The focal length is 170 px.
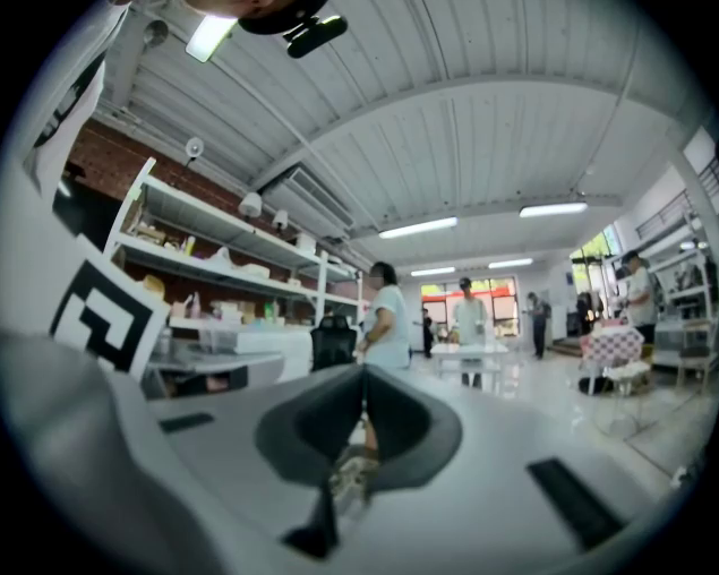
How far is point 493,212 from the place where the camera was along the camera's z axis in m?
2.10

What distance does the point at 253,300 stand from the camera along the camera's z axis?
1841 mm

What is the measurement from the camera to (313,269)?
247.4 cm

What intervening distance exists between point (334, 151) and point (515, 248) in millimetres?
4527

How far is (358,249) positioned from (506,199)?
3197mm

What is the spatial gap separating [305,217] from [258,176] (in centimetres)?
86.9

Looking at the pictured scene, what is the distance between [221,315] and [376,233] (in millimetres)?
2692

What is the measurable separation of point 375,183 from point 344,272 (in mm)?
1350

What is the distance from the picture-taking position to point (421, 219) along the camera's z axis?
2.69 meters

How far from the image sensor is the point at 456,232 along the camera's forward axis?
307.7 centimetres

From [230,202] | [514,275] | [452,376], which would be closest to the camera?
[230,202]

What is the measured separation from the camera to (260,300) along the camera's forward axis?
1.93 metres

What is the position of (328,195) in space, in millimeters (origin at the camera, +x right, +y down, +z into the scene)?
(-402, -1197, 2031)

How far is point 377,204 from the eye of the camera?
8.276ft

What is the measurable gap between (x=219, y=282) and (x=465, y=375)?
3175 mm

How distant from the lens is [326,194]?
199.4cm

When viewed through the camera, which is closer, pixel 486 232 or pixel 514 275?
pixel 486 232

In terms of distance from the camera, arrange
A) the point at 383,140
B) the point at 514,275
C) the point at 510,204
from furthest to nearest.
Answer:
the point at 514,275 > the point at 510,204 > the point at 383,140

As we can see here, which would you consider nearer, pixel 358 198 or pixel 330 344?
pixel 330 344

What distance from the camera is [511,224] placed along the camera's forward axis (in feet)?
8.18

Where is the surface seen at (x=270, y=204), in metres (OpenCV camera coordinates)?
(-1.223, -1.124, 2.032)

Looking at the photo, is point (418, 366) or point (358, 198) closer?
point (358, 198)

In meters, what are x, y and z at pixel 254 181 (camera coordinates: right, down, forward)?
(-1.372, -1.358, 1.791)
